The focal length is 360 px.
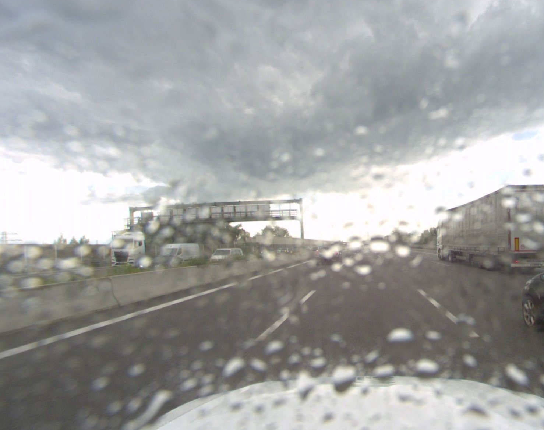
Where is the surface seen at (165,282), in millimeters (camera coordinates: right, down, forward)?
(-3367, 2272, 13018)

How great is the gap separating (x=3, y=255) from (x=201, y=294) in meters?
38.3

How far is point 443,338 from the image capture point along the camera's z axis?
5047 millimetres

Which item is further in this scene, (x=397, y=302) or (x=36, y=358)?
(x=397, y=302)

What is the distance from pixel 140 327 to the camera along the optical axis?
7.57m

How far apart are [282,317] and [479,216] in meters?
15.4

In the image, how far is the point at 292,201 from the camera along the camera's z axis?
5290 centimetres

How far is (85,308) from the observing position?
955 cm

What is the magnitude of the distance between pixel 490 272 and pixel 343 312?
11.5 meters

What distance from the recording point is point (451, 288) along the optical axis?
10.3m

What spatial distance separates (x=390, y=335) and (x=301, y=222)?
4704 centimetres

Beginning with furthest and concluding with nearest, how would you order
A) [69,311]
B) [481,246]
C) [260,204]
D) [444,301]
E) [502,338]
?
[260,204] > [481,246] > [69,311] > [444,301] > [502,338]

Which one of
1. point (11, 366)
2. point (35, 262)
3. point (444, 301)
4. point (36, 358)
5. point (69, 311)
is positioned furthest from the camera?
point (35, 262)

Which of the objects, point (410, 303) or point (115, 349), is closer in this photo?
point (115, 349)

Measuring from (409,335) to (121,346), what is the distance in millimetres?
4511

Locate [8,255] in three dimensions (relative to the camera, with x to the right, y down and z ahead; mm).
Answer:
(-25323, 4233, 43215)

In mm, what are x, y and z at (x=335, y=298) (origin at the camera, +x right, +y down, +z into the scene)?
(1816, 2322, 9885)

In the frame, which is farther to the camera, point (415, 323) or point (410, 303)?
point (410, 303)

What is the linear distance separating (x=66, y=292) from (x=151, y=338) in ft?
11.9

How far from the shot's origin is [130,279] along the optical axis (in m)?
11.3

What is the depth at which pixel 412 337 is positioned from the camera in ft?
17.0

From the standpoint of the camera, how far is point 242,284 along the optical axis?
49.1 ft

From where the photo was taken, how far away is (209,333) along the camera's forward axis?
6683 mm
